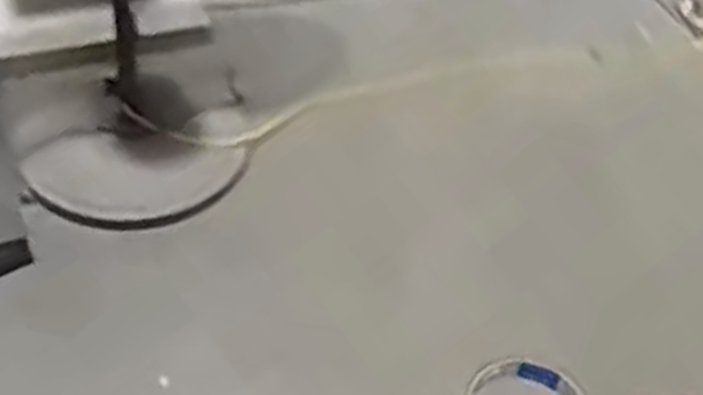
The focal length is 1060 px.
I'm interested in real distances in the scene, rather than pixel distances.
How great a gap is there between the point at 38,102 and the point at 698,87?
134.1 centimetres

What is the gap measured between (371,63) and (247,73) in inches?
10.45

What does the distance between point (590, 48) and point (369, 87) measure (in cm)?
48.3

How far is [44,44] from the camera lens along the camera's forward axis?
2.03 meters

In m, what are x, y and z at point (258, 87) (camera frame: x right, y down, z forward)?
(-0.189, -0.223, 2.167)

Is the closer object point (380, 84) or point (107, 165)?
point (107, 165)

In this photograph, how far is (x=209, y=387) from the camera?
1595 millimetres

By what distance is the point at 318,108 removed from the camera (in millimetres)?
2088

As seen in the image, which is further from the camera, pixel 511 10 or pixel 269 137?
pixel 511 10

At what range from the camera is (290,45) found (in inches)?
86.48

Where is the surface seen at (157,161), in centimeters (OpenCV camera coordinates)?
(-34.6, -6.3, 190.1)

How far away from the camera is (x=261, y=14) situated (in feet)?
7.33

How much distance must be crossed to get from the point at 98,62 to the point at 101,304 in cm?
53.1

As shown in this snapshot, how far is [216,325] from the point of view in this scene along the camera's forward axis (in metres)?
1.62

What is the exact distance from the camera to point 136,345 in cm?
162.5

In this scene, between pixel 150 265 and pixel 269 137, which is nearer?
pixel 150 265

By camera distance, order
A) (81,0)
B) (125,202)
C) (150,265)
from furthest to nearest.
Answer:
(81,0)
(125,202)
(150,265)

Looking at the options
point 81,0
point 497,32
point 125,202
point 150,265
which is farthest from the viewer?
point 497,32

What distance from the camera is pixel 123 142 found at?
1892 millimetres

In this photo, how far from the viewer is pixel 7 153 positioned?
1.83 meters

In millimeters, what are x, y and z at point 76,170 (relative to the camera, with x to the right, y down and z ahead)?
(-481, -47, 1863)

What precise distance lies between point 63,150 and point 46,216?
0.12 metres

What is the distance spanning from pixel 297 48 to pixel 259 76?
9.7cm
